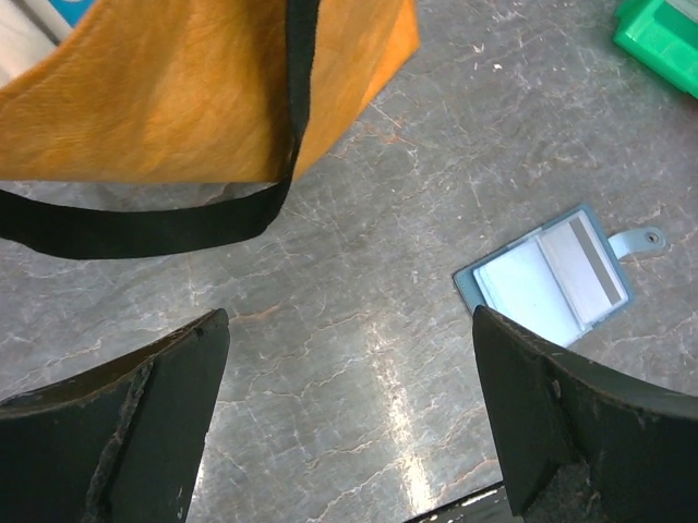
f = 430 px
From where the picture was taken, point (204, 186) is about 0.318 meters away.
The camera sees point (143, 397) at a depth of 0.089 meters.
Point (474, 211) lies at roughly 0.373 meters from the camera.
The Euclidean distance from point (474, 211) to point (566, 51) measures 0.205 meters.
